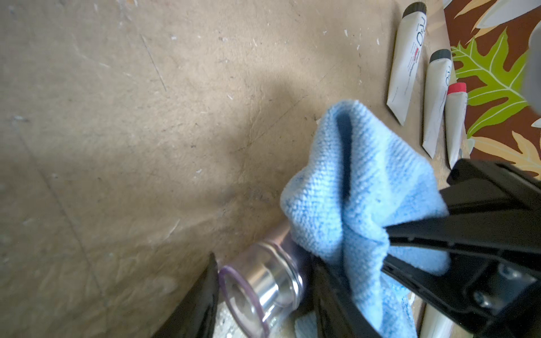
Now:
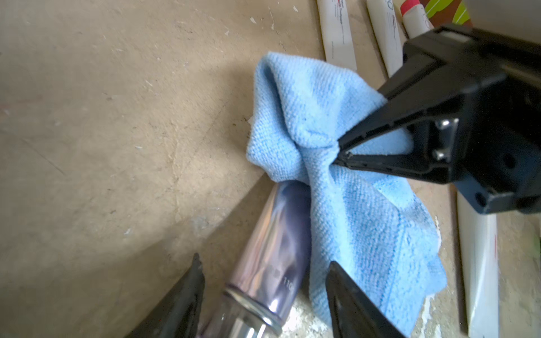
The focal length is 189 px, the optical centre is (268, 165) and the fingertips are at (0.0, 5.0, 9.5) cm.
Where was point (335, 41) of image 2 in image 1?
[399, 89]
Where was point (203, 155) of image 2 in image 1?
[275, 133]
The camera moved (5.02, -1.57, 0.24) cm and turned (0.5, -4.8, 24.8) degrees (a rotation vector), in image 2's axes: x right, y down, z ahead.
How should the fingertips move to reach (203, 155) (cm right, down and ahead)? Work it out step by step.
Match in image 1: (275, 133)
Lens distortion: small
Corrected for the turn = (275, 133) rotated by (-0.5, 4.8, -24.8) degrees = (277, 131)
Disparity in x = 277 − 203 = 74 px
Pixels from centre = 277 − 268 = 9 px
Depth = (focal length × move right − pixels from centre × move ahead) ÷ disparity = (189 × 5.02 − 9 × 0.24) ÷ 74 = (948.78 − 2.16) ÷ 74 = 946.62 ÷ 74 = 12.8 cm
Right of the camera = (x − centre x) × depth ÷ focal length = (203 − 268) × 12.8 ÷ 189 = -4.4 cm
Down from the camera = (y − centre y) × depth ÷ focal length = (155 − 165) × 12.8 ÷ 189 = -0.7 cm
Offset = (right, down, depth) − fingertips = (-4.4, -0.7, 12.8) − (0.0, 5.0, 9.5) = (-4.4, -5.7, 3.3) cm
Between the fingers? no
